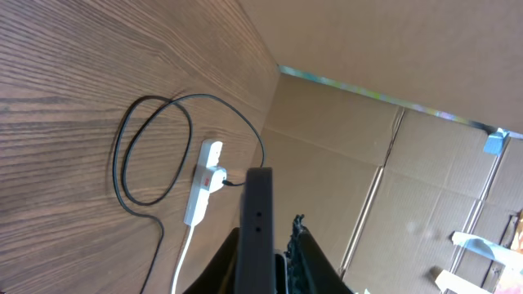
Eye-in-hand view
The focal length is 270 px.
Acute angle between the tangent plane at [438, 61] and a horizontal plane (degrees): 90°
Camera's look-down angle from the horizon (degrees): 14°
